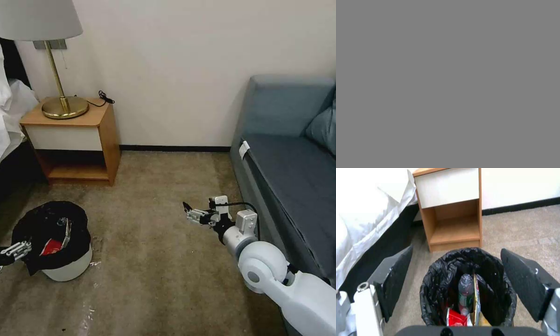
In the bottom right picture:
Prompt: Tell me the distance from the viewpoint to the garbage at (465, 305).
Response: Maybe 420 millimeters.

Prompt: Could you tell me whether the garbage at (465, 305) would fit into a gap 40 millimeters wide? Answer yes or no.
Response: no

